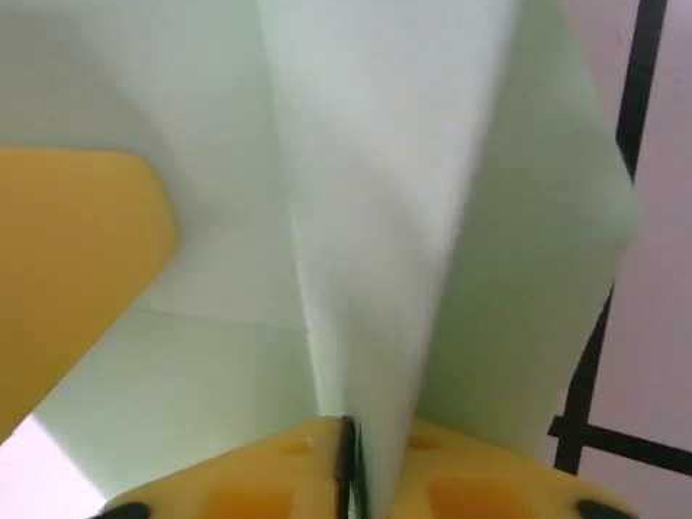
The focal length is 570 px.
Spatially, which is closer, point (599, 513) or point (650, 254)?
point (599, 513)

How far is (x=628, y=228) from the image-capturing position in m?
0.09

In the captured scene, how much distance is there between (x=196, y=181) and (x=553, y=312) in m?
0.08

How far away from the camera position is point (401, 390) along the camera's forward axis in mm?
99

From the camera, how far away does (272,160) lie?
119 millimetres

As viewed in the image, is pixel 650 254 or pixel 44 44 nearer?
pixel 650 254

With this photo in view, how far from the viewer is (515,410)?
9.9 centimetres

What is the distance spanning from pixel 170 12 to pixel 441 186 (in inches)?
2.85

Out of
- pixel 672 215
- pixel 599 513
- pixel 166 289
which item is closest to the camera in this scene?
pixel 599 513

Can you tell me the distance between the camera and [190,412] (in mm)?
120

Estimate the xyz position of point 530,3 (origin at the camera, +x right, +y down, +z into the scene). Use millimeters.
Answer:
(31, -43, 93)

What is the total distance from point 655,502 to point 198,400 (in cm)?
8.6

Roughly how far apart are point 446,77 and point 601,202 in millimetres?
33

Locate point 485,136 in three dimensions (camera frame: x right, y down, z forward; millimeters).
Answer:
(23, -21, 95)

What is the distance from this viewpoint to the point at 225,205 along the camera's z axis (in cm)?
12.0

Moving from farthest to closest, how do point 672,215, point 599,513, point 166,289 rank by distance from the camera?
point 166,289
point 672,215
point 599,513

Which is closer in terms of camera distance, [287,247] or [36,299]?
[36,299]

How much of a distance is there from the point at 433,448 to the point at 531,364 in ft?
0.10

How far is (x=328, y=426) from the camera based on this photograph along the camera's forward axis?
0.276 feet

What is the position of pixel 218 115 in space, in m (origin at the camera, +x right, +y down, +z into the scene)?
(-0.027, -0.031, 0.120)

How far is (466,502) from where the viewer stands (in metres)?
0.07

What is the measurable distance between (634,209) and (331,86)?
5.8cm

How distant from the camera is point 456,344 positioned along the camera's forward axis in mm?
99
